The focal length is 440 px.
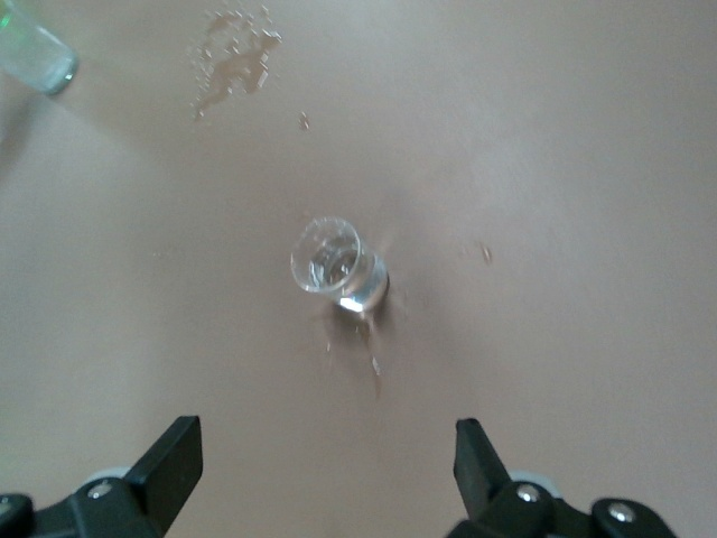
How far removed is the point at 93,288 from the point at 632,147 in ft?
1.553

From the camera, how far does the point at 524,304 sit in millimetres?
269

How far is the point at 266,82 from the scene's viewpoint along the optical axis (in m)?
0.421

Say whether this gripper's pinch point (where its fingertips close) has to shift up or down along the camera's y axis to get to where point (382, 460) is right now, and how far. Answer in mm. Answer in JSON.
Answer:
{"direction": "down", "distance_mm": 60}

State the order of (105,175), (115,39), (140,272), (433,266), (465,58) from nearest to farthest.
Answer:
(433,266) → (465,58) → (140,272) → (105,175) → (115,39)

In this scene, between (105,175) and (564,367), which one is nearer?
(564,367)

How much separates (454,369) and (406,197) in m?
0.129

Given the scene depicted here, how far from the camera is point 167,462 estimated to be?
123 mm

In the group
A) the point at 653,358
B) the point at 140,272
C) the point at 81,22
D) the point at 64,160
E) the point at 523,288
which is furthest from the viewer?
the point at 81,22

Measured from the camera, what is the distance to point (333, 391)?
0.299 meters

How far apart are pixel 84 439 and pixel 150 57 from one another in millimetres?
425

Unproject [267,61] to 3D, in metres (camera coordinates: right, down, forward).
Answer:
(-0.094, -0.209, 0.430)

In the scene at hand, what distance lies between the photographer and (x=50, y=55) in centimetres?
54.2

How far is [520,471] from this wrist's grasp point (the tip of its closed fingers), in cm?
13.7

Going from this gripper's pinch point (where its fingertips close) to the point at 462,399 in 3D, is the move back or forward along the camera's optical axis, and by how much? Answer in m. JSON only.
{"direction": "forward", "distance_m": 0.102}

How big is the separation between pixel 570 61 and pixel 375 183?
0.163 m

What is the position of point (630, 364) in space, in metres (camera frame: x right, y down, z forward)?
(0.149, 0.052, 0.238)

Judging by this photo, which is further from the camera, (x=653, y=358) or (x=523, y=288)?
(x=523, y=288)

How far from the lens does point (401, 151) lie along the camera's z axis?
0.337 metres

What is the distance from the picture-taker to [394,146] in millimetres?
341

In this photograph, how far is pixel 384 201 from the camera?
0.329 meters

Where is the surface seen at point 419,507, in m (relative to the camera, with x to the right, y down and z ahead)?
(0.035, 0.141, 0.256)

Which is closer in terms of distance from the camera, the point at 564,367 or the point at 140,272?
the point at 564,367

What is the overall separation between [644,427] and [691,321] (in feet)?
0.208

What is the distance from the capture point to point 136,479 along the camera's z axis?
113 mm

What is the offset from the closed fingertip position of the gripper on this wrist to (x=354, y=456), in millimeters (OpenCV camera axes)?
(6, 61, 116)

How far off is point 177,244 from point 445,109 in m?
0.263
